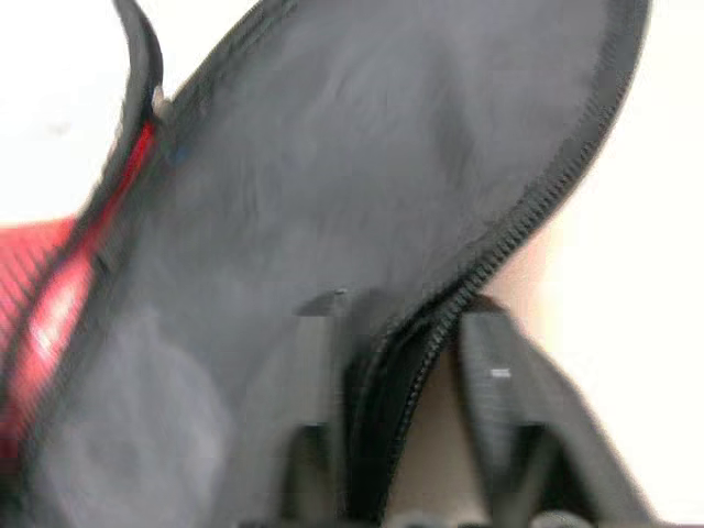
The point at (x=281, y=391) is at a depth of 2.6 in.
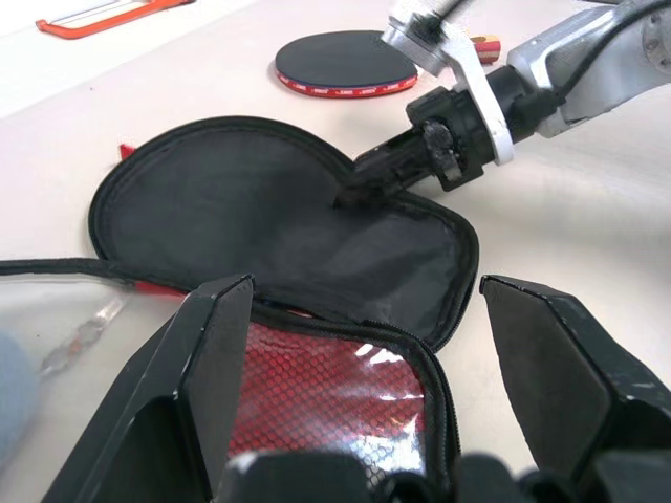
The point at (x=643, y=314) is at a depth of 9.2 in.
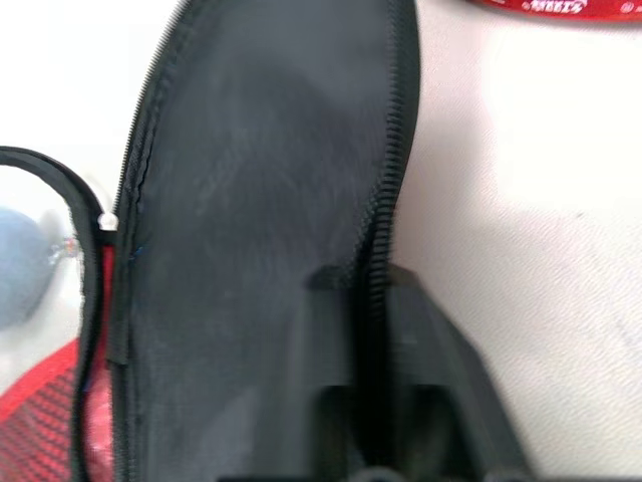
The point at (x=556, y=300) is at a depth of 4.0 in.
